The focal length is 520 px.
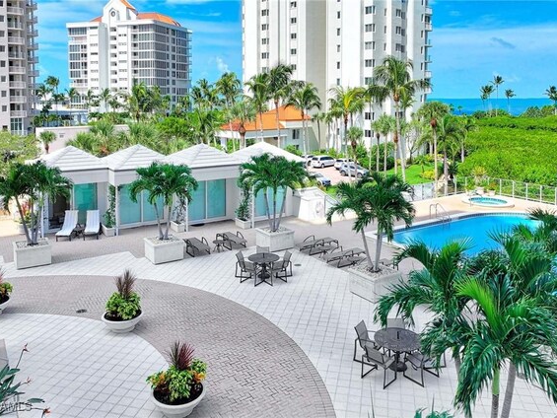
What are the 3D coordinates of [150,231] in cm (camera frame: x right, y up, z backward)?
(-552, -95, -2227)

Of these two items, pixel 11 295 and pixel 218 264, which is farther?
pixel 218 264

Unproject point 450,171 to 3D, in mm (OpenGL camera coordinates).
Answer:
(12786, 2832, -38519)

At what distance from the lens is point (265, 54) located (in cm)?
7131

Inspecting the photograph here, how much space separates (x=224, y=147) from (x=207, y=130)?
5084mm

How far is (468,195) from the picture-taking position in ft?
99.2

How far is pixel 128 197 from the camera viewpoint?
2252 cm

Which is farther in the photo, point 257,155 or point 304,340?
point 257,155

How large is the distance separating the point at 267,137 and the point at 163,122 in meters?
11.3

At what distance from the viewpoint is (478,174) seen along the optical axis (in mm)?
33957

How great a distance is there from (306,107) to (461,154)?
15926 mm

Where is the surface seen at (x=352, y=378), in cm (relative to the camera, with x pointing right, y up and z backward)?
(146, -333, -1018)

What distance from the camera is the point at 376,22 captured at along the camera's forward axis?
58.5m

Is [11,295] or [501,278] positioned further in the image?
[11,295]

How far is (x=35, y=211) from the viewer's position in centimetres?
2099

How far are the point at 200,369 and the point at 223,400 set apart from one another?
2.73 ft

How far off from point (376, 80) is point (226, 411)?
1260 inches

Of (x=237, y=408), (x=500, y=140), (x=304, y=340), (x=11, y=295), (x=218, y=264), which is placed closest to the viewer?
(x=237, y=408)

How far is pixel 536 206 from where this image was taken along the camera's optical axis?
28409mm

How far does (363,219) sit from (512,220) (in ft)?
50.9

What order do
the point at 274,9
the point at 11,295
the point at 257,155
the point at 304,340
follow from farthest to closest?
the point at 274,9
the point at 257,155
the point at 11,295
the point at 304,340

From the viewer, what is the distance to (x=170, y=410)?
8.60 meters

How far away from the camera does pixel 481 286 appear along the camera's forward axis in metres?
6.53
